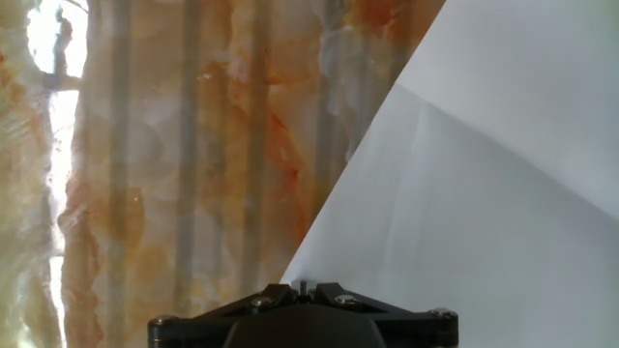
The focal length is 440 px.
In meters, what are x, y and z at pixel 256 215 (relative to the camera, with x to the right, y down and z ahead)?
(-0.033, 0.027, 0.257)

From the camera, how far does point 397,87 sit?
0.815 ft

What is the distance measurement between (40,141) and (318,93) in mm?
162

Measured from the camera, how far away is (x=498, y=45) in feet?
0.805

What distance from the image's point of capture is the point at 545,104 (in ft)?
0.814

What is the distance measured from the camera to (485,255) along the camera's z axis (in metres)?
0.257

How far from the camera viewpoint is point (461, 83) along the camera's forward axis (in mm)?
248

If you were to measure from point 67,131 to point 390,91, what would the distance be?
7.34 inches

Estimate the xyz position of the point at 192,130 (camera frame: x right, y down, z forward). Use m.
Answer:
(-0.069, -0.023, 0.252)

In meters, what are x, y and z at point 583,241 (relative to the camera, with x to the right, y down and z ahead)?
(0.158, 0.041, 0.256)

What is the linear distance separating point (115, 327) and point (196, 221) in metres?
0.081

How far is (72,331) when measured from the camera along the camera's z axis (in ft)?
0.865

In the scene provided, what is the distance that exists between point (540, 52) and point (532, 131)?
0.044 m

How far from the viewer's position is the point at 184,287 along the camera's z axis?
0.261m

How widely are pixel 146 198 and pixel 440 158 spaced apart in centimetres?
17.2

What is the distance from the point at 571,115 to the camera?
0.816 ft

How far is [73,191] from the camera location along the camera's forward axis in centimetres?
25.5

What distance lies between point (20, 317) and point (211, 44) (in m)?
0.199
